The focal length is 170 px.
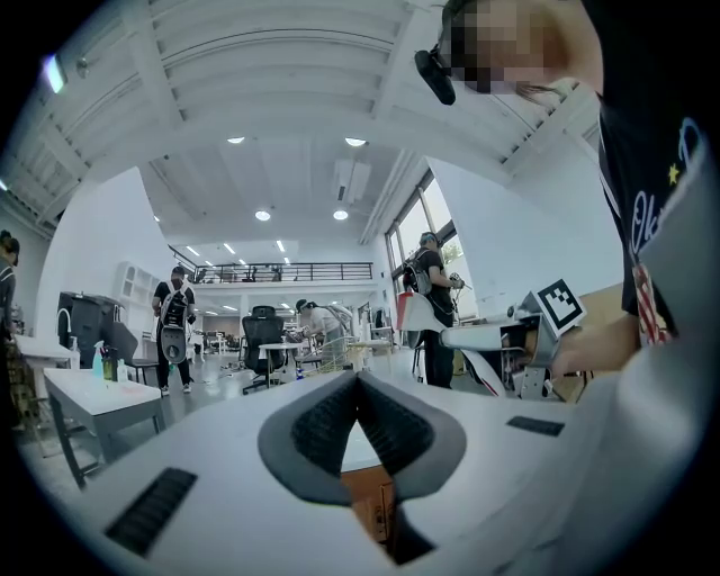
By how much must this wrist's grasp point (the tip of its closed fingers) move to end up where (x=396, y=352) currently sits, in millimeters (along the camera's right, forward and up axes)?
(1115, 4511, -1932)

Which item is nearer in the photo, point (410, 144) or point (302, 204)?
point (410, 144)

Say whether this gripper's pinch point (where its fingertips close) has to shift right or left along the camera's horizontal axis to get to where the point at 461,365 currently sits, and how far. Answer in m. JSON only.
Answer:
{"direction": "right", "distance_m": 1.438}

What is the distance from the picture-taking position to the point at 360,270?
691.9 centimetres

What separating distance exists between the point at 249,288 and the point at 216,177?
156.19 inches

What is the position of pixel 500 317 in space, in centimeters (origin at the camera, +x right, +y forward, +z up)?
(196.5, 191.7, -46.9)

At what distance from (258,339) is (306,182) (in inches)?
202.48

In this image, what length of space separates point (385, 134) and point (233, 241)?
7.980m

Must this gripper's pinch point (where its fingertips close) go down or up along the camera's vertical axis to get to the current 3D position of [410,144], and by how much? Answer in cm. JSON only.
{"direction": "up", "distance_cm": 134.9}

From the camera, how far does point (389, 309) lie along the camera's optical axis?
567.1 cm

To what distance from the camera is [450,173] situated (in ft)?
8.850

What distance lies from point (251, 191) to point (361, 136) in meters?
5.560

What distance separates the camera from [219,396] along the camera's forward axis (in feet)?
5.027

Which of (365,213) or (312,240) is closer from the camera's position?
(365,213)

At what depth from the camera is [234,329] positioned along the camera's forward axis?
628.8 cm

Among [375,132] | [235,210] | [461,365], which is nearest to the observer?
[375,132]

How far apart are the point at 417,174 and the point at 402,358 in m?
4.661

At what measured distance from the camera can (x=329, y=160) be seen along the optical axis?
4350 millimetres

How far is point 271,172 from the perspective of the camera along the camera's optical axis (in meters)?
4.424

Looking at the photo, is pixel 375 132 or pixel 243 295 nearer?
pixel 375 132

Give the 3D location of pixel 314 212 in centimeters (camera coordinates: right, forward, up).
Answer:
(-167.1, 619.7, 279.4)

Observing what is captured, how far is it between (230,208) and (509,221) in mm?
7914

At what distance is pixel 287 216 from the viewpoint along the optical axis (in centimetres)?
618.0

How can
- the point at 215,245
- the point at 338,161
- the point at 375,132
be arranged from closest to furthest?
the point at 375,132 < the point at 338,161 < the point at 215,245

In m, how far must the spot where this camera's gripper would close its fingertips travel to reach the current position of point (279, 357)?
2.188

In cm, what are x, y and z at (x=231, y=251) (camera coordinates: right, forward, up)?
(-604.2, 696.8, 155.6)

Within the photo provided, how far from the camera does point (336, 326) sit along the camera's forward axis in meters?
2.345
